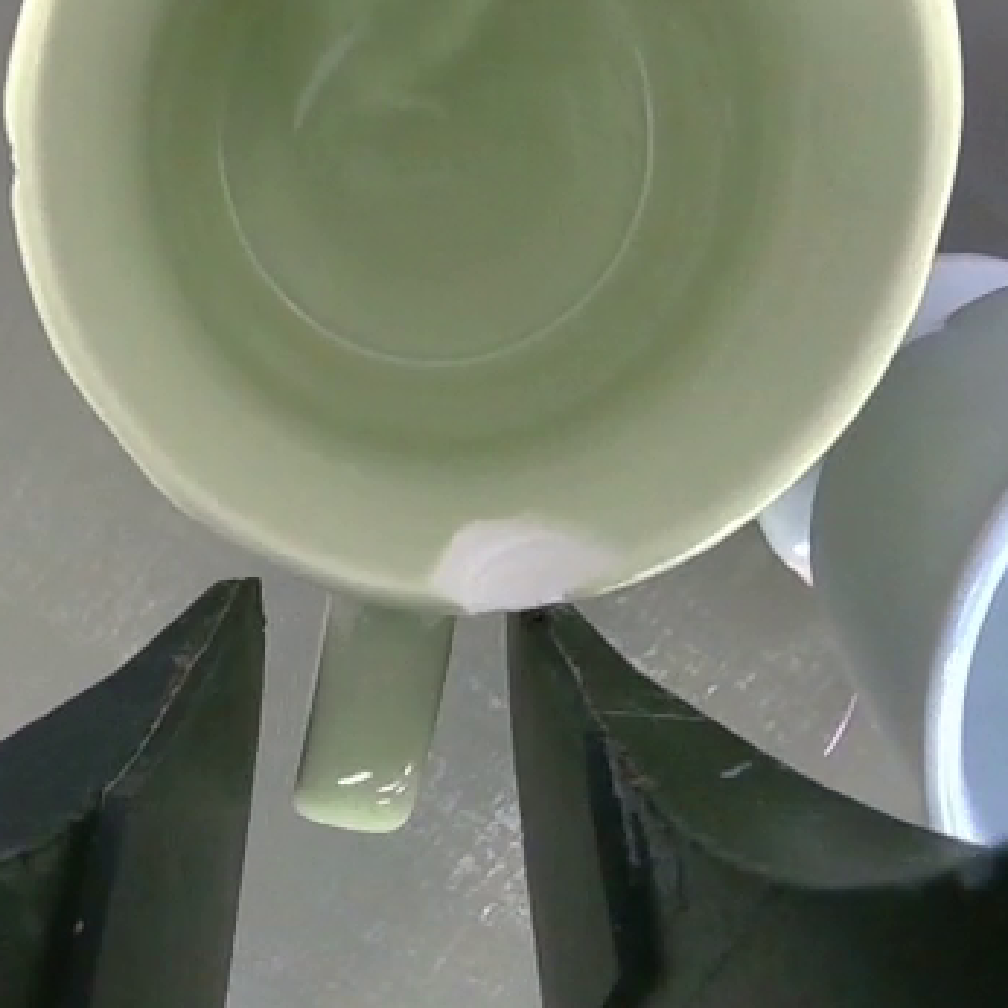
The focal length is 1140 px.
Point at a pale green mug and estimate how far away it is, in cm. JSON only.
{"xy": [485, 117], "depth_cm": 14.7}
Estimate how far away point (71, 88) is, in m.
0.11
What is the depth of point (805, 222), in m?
0.11
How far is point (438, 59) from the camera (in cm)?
14.5
